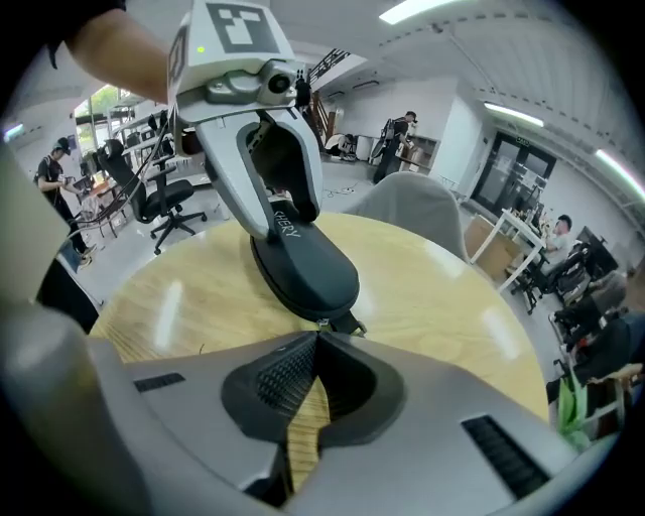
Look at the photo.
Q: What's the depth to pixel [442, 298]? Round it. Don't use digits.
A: sixteen centimetres
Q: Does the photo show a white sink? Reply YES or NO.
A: NO
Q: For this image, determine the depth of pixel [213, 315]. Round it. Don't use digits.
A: twelve centimetres
